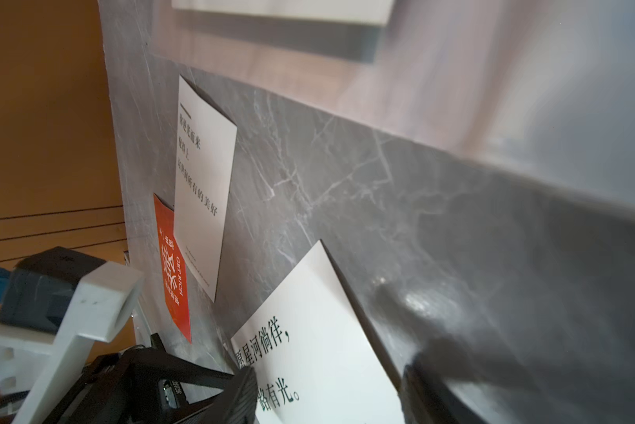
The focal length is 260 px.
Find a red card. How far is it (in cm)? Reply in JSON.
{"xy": [172, 260], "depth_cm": 29.1}
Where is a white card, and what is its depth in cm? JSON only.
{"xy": [206, 133], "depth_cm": 17.6}
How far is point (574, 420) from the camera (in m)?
0.065
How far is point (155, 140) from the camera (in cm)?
27.1
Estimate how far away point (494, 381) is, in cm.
7.7
